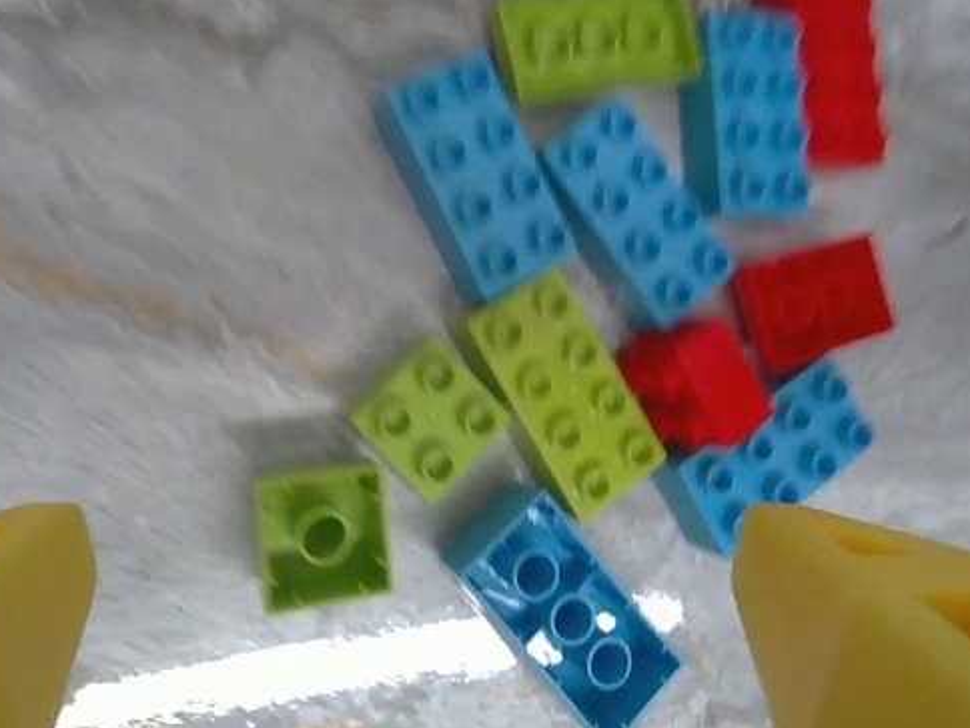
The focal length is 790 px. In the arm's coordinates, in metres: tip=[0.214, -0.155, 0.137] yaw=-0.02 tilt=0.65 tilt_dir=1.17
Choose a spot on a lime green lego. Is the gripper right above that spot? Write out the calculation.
Lime green lego: pixel (321, 518)
Spot straight below the gripper: (288, 449)
Offset right in the image ≈ 0.006 m
Offset up in the image ≈ -0.015 m
Image right, in the arm's axes = (cos(yaw), sin(yaw)) = (cos(-0.02), sin(-0.02)) = (1.000, -0.020)
Image up, in the arm's axes = (-sin(yaw), cos(yaw)) = (0.020, 1.000)
Move = offset right × image right + offset up × image up = 0.006 × (1.000, -0.020) + (-0.015) × (0.020, 1.000) = (0.006, -0.015) m
Target = tip + move = (0.214, -0.155) + (0.006, -0.015) = (0.220, -0.170) m
Length of the move = √(0.006² + (-0.015)²) = 0.016 m
Lined up (within 0.02 m)? 0.016 < 0.02, so yes
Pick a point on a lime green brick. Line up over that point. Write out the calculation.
Lime green brick: pixel (588, 442)
Spot straight below the gripper: (288, 449)
Offset right in the image ≈ 0.080 m
Offset up in the image ≈ 0.002 m
Image right, in the arm's axes = (cos(yaw), sin(yaw)) = (cos(-0.02), sin(-0.02)) = (1.000, -0.020)
Image up, in the arm's axes = (-sin(yaw), cos(yaw)) = (0.020, 1.000)
Move = offset right × image right + offset up × image up = 0.080 × (1.000, -0.020) + 0.002 × (0.020, 1.000) = (0.080, 0.000) m
Target = tip + move = (0.214, -0.155) + (0.080, 0.000) = (0.294, -0.155) m
Length of the move = √(0.080² + 0.000²) = 0.080 m
Lined up already (within 0.02 m)? 0.080 ≥ 0.02, so no
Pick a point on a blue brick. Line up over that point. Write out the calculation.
Blue brick: pixel (540, 582)
Spot straight below the gripper: (288, 449)
Offset right in the image ≈ 0.065 m
Offset up in the image ≈ -0.035 m
Image right, in the arm's axes = (cos(yaw), sin(yaw)) = (cos(-0.02), sin(-0.02)) = (1.000, -0.020)
Image up, in the arm's axes = (-sin(yaw), cos(yaw)) = (0.020, 1.000)
Move = offset right × image right + offset up × image up = 0.065 × (1.000, -0.020) + (-0.035) × (0.020, 1.000) = (0.064, -0.036) m
Target = tip + move = (0.214, -0.155) + (0.064, -0.036) = (0.278, -0.191) m
Length of the move = √(0.064² + (-0.036)²) = 0.073 m
Lined up already (within 0.02 m)? 0.073 ≥ 0.02, so no
